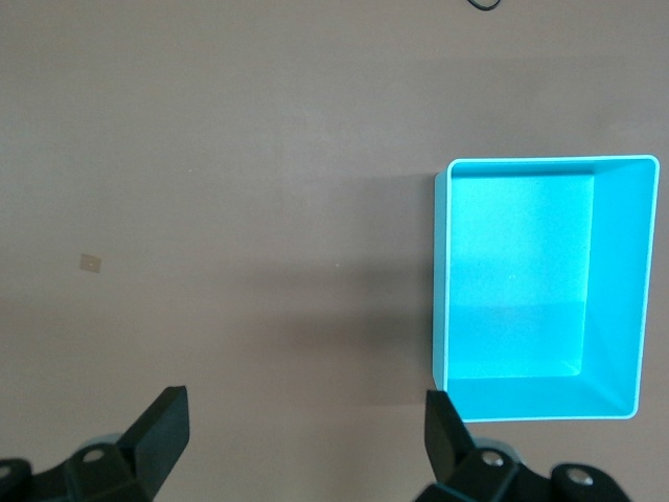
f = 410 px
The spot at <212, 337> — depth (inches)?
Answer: around 23in
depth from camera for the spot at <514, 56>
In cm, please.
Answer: around 54cm
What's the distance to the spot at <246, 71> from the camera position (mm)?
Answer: around 542mm
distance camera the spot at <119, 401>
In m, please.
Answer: around 0.61m
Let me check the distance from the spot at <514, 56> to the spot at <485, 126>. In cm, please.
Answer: around 10cm
